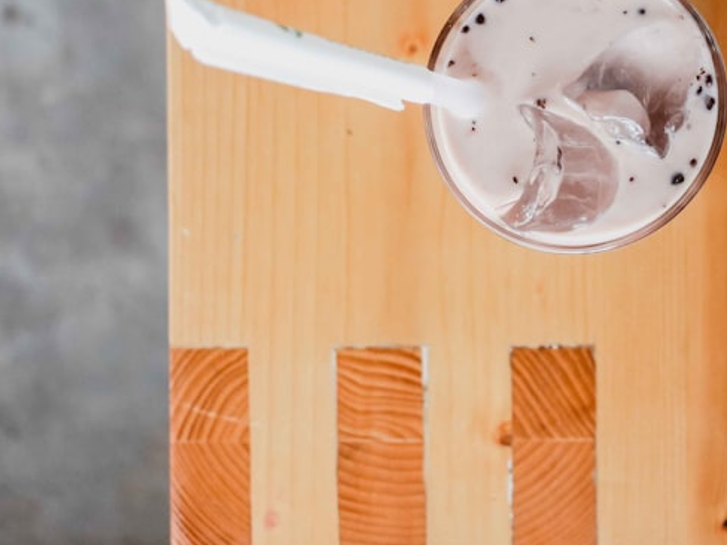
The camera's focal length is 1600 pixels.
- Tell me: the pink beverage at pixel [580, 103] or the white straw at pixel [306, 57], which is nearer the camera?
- The white straw.
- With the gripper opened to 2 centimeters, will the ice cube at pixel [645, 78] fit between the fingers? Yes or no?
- No.
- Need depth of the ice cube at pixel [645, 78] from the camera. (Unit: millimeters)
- About 492 millimeters.
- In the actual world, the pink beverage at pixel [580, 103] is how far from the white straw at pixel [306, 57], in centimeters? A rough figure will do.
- About 12 centimeters.
